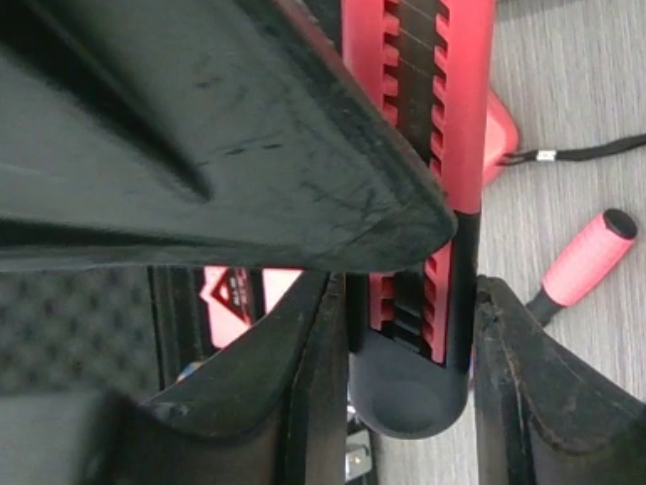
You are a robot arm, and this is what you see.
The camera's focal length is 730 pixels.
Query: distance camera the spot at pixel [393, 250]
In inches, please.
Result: 4.1 inches
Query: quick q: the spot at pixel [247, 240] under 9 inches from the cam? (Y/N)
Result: Y
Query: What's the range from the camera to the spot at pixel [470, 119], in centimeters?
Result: 11.2 centimeters
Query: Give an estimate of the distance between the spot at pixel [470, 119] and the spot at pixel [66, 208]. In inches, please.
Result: 2.3 inches
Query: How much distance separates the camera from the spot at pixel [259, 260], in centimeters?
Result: 10.1 centimeters
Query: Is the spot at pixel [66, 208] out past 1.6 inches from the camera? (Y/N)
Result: Y
